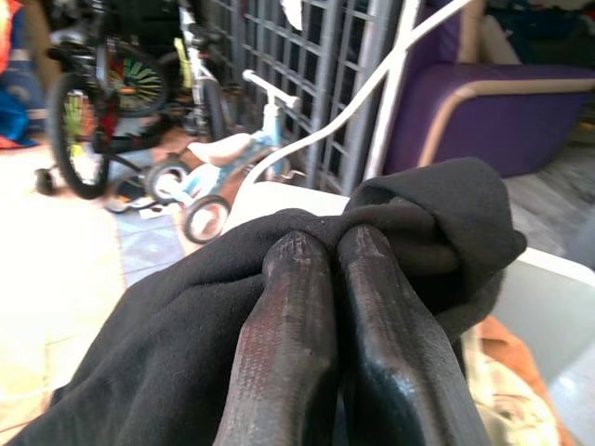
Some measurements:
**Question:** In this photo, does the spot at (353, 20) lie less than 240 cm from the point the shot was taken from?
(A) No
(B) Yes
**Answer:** B

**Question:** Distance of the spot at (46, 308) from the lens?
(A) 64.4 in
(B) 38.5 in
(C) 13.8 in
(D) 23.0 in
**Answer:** B

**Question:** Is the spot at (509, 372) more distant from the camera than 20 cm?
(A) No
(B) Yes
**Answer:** B

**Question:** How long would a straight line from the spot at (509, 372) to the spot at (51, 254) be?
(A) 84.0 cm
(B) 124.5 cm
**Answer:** B

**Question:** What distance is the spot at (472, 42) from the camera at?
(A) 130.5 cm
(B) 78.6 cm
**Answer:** A

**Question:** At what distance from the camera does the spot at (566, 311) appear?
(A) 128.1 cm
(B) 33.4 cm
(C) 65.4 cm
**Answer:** B

